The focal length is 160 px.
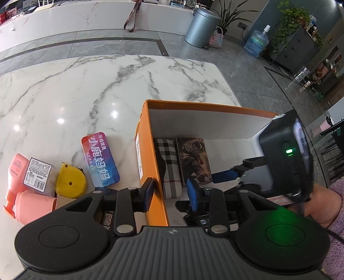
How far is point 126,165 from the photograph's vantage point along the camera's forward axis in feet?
0.870

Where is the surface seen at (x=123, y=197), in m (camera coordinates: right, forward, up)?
(-0.029, 0.087, -0.031)

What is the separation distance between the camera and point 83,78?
31.9 cm

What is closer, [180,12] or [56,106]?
[56,106]

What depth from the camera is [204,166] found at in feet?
0.925

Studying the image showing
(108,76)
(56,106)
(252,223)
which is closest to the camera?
(252,223)

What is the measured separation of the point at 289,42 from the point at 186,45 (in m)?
1.817

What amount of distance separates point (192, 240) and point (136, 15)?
1.660m

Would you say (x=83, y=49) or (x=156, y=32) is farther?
(x=156, y=32)

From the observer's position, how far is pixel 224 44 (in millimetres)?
1722

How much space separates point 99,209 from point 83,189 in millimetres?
164

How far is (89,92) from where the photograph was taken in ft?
1.007

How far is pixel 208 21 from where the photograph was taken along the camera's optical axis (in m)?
1.139

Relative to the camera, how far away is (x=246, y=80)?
55.28 inches

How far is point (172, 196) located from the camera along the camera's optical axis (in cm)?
24.3

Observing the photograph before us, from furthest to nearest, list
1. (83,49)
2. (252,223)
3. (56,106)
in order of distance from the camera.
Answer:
(83,49)
(56,106)
(252,223)

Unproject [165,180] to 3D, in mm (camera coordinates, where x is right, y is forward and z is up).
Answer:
(-12, 250, -58)

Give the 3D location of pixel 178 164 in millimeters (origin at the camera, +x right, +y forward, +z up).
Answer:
(10, 274, -36)

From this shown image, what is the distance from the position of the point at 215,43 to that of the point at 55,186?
1853 mm

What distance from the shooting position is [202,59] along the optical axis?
1.305m

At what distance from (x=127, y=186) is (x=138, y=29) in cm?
158.3

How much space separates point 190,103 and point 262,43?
237.4 centimetres

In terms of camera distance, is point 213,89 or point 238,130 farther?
point 213,89
